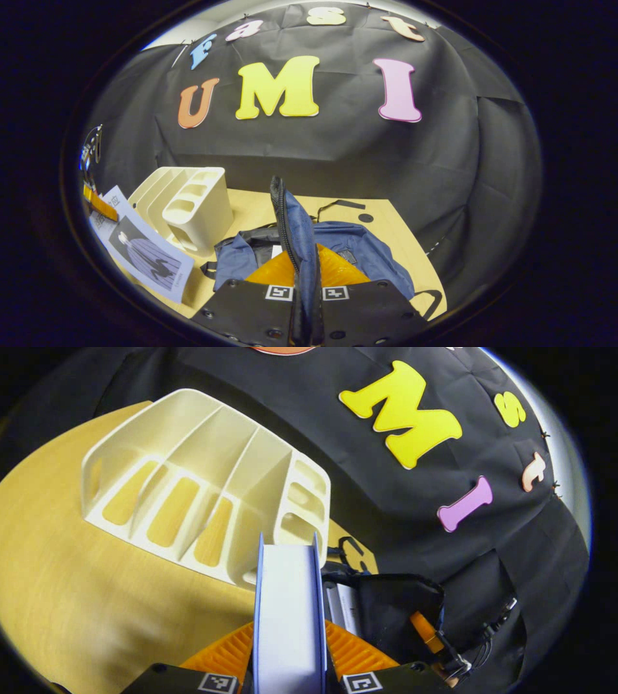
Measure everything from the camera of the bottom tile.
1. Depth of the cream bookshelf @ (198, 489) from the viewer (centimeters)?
Maybe 36.5cm.
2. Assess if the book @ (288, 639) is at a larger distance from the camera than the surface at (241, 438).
No.
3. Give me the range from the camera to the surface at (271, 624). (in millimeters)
Roughly 101mm.
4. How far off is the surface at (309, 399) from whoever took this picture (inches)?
The surface at (309, 399) sits about 18.9in away.
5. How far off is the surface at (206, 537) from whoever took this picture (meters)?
Roughly 0.326m from the viewpoint.
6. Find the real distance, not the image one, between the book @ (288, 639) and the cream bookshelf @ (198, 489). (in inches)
I get 14.6in.
